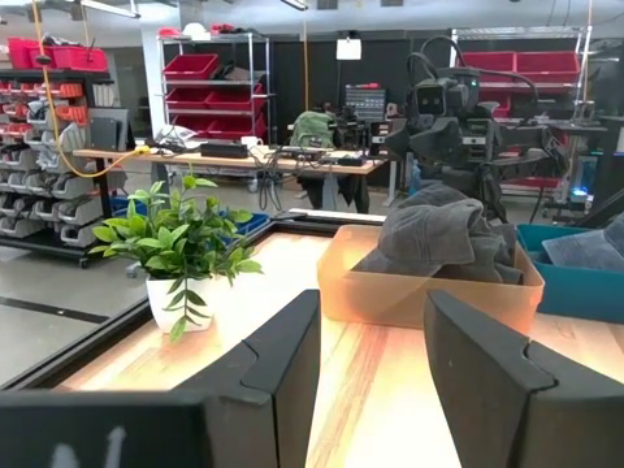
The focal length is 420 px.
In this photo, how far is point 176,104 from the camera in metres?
4.93

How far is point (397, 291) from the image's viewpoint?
46.9 cm

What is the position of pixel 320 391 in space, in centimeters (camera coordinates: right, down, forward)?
(0.8, 14.2, 37.6)

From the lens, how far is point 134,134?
2.63m

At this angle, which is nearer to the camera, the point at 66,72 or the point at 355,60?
the point at 66,72

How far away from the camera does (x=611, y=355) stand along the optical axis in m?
0.42

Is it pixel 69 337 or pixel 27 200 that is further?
pixel 27 200

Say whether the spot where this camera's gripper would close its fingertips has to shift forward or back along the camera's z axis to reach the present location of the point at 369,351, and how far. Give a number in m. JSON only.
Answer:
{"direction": "forward", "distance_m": 0.328}

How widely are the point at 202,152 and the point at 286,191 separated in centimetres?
118.3

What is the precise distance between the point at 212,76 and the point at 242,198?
6.119ft

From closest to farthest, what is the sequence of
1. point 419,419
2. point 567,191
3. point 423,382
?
point 419,419, point 423,382, point 567,191

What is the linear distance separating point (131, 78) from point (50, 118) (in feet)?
8.53

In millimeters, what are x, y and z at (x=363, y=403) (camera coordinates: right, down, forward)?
(45, 147, 362)

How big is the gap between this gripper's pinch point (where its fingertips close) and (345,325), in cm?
39.2

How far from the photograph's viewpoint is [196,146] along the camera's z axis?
256.6cm

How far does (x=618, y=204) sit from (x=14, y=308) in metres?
2.78

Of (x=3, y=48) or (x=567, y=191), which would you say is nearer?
(x=3, y=48)

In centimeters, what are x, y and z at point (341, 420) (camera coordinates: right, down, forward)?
(2.4, 15.3, 34.2)

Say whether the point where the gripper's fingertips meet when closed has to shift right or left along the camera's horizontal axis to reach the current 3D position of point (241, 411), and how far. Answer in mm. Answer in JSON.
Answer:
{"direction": "left", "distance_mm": 24}

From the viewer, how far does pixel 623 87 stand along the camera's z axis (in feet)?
10.66

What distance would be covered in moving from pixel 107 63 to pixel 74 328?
5.661ft

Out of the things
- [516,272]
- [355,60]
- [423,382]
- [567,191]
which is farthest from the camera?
[355,60]

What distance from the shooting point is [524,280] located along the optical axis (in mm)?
469

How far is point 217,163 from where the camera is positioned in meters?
2.25

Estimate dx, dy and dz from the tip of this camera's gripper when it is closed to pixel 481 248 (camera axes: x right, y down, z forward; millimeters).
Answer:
(165, -4, 330)

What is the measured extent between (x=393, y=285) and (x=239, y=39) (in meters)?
4.83

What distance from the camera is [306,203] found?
332.0 centimetres
